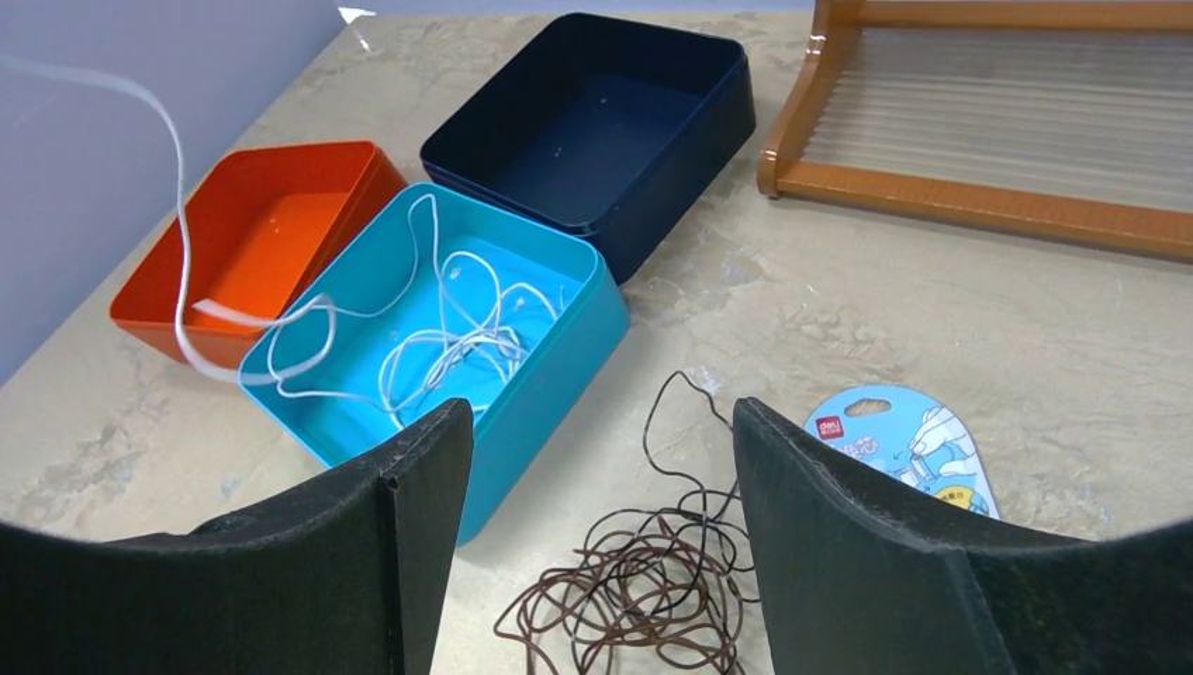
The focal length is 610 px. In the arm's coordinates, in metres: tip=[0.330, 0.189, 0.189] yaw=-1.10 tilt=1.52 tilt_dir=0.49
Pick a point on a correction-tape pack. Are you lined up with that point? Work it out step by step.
Correction-tape pack: pixel (884, 422)
Where the gripper would land if lowered vertically: (719, 587)
Error right in the picture ≈ 0.090 m
Error up in the picture ≈ 0.071 m
Picture right, in the arm's axes = (cos(yaw), sin(yaw)) = (cos(-1.10), sin(-1.10)) = (0.454, -0.891)
Picture up, in the arm's axes = (-sin(yaw), cos(yaw)) = (0.891, 0.454)
Move = error right × picture right + error up × picture up = 0.090 × (0.454, -0.891) + 0.071 × (0.891, 0.454) = (0.104, -0.048) m
Target = tip + move = (0.330, 0.189) + (0.104, -0.048) = (0.434, 0.141) m
Length of the move = √(0.104² + (-0.048)²) = 0.115 m
Lined up (within 0.02 m)? 0.115 ≥ 0.02, so no
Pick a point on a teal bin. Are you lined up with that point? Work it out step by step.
Teal bin: pixel (536, 256)
Where the gripper would land if lowered vertically: (719, 587)
Error right in the picture ≈ -0.099 m
Error up in the picture ≈ 0.219 m
Picture right, in the arm's axes = (cos(yaw), sin(yaw)) = (cos(-1.10), sin(-1.10)) = (0.454, -0.891)
Picture up, in the arm's axes = (-sin(yaw), cos(yaw)) = (0.891, 0.454)
Move = error right × picture right + error up × picture up = -0.099 × (0.454, -0.891) + 0.219 × (0.891, 0.454) = (0.150, 0.188) m
Target = tip + move = (0.330, 0.189) + (0.150, 0.188) = (0.480, 0.377) m
Length of the move = √(0.150² + 0.188²) = 0.241 m
Lined up (within 0.02 m)? 0.241 ≥ 0.02, so no
